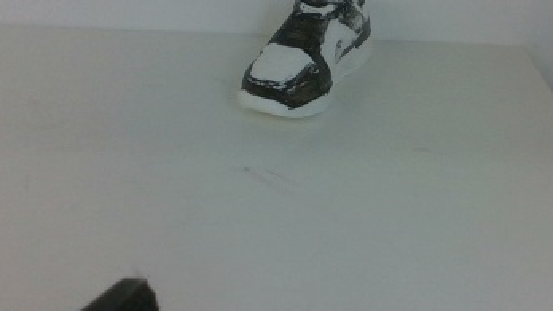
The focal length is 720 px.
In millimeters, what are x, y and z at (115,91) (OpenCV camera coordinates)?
(-118, -47, 547)

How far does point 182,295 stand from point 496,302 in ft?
0.50

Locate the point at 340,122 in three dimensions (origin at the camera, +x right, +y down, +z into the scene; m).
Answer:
(0.045, -0.024, 0.513)

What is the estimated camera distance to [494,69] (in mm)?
601

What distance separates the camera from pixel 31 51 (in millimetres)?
606

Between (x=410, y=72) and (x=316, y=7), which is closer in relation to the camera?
(x=316, y=7)

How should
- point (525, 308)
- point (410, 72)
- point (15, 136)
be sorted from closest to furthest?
point (525, 308)
point (15, 136)
point (410, 72)

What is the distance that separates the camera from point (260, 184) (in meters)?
0.44

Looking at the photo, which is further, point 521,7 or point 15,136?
point 521,7

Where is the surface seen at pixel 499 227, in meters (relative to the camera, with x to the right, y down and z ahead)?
(0.128, 0.041, 0.406)

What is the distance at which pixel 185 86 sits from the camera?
55.7 centimetres

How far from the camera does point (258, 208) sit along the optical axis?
0.42 meters

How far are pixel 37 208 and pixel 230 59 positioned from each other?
231mm

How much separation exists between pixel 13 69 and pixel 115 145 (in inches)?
5.94

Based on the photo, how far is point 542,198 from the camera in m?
0.43

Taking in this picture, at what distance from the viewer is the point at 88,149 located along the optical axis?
1.565 feet

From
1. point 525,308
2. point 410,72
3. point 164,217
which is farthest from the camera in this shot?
point 410,72

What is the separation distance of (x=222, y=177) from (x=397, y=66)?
22.3cm

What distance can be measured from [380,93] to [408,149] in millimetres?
86

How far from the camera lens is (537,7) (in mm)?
627

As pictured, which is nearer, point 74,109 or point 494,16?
point 74,109

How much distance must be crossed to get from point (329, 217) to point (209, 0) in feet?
0.97

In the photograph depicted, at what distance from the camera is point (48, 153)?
471 millimetres
